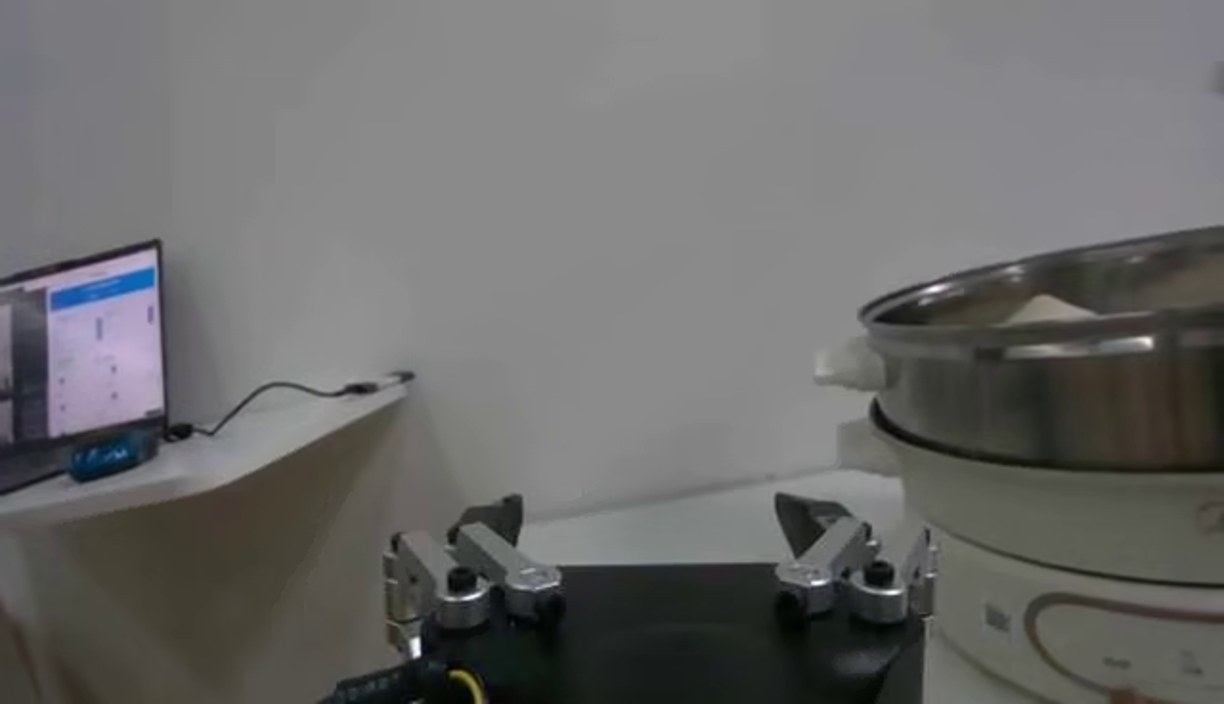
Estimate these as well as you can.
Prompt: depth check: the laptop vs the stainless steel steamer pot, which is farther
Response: the laptop

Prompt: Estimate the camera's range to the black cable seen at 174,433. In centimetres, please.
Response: 69.9cm

